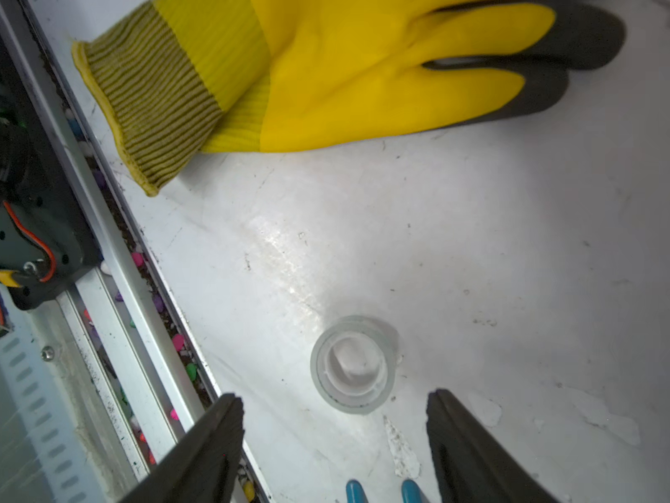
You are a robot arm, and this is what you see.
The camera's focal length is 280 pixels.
<question>The glove at pixel x=327, y=76 within 31 centimeters of the fingers' ends? (yes/no)</question>
<answer>Yes</answer>
